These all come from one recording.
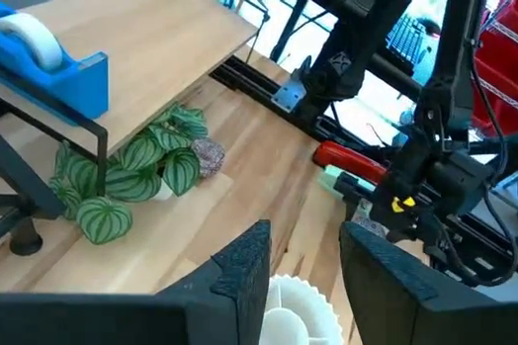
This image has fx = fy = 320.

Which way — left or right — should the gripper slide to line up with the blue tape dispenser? Left.
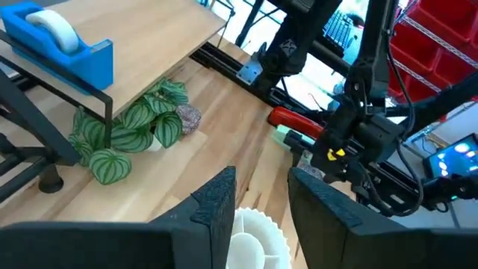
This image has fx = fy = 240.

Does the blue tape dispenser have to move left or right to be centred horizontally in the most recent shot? Right.
